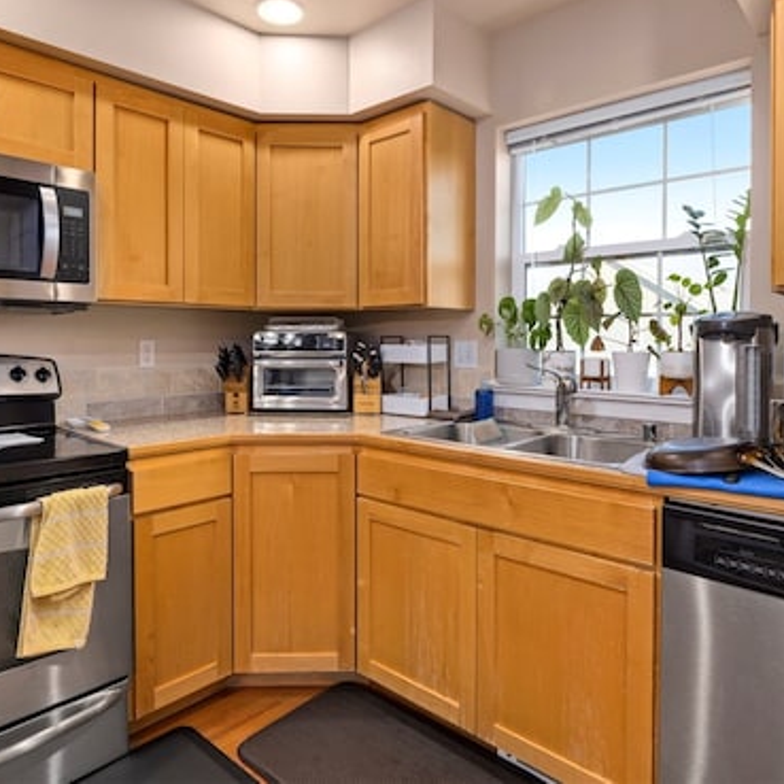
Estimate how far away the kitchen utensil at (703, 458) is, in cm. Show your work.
Edge pixels: (645, 455), (743, 458)
True size ≈ 22.1 cm
Size in the image = √((743 − 645)² + (458 − 455)²) = 98 px
Focal length ≈ 620 px
Distance = focal length × true size ÷ size in the image = 620 × 22.1 ÷ 98 = 139.8 cm
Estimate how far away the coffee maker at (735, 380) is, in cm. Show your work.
Edge pixels: (738, 312), (726, 441)
True size ≈ 33.4 cm
Size in the image = √((738 − 726)² + (441 − 312)²) = 130 px
Distance = focal length × true size ÷ size in the image = 620 × 33.4 ÷ 130 = 159.3 cm
